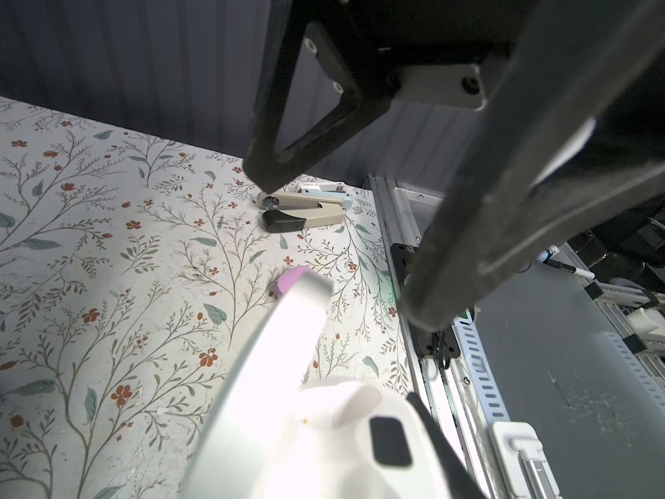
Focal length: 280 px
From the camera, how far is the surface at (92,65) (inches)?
19.2 inches.
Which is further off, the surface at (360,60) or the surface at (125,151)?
The surface at (125,151).
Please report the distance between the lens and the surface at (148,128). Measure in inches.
22.2 inches.
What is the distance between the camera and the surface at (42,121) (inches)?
18.0 inches.
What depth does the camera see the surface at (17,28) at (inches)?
17.7 inches.
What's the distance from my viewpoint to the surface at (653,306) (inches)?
25.5 inches.
